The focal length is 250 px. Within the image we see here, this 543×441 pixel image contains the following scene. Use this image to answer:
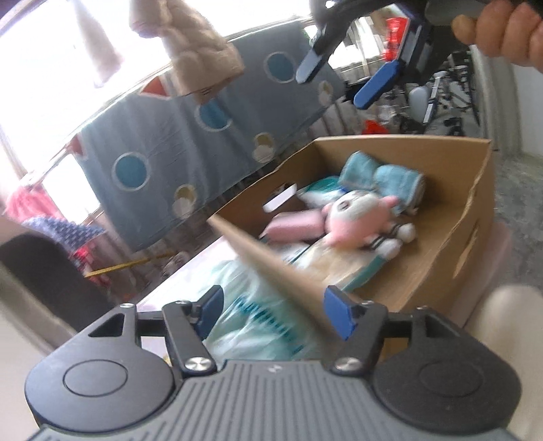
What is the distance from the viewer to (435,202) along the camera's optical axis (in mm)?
366

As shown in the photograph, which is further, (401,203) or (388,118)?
(388,118)

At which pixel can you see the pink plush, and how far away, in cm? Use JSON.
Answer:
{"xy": [356, 214], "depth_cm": 34.8}

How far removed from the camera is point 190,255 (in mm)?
1554

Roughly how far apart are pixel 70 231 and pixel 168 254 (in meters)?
0.860

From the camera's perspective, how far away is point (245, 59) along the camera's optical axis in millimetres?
1258

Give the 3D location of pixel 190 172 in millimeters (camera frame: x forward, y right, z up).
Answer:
(1398, -483, 344)

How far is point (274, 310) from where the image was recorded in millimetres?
267

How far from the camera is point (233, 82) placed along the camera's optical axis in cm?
129.2

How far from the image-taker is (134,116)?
114.5cm

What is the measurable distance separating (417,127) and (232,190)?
3.823 ft

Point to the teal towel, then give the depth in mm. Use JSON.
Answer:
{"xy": [384, 176], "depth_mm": 392}

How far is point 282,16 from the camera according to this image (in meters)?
1.331

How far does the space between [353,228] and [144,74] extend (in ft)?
5.203

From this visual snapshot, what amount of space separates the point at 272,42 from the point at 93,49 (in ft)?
3.626

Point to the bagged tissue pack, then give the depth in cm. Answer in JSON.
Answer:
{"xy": [251, 319], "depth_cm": 26.5}

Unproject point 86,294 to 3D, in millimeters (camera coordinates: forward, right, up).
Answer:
(730, -690, -229)

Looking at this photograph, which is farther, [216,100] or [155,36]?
[216,100]

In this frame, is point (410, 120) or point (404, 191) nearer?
point (404, 191)

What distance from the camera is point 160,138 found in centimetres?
125.3
